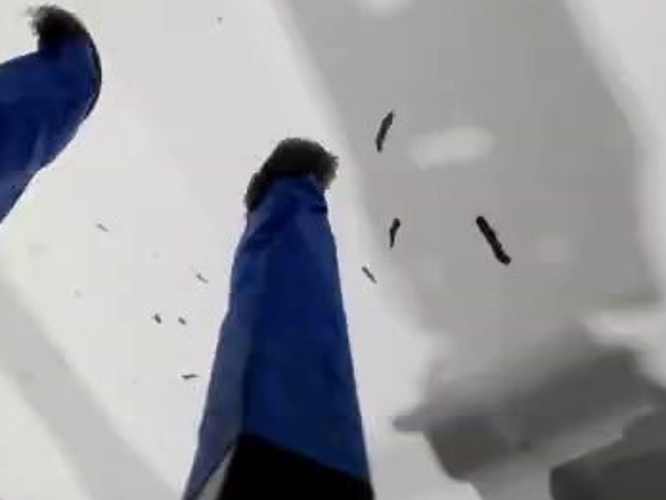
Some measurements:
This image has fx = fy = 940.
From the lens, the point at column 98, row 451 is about 35.3 cm away.
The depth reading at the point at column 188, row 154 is 25.5 cm.
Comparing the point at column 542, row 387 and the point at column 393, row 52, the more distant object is the point at column 542, row 387.
